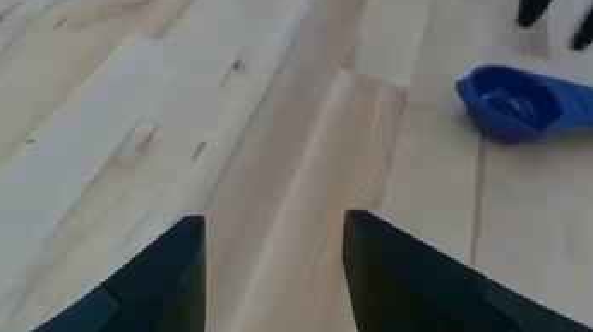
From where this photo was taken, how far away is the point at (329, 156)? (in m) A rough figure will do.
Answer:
Around 0.30 m.
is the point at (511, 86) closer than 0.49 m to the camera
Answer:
Yes.
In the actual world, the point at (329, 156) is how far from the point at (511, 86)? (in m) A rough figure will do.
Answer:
Around 0.12 m.
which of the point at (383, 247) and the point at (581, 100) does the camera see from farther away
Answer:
The point at (581, 100).
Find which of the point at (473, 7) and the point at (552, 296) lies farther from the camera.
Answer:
The point at (473, 7).
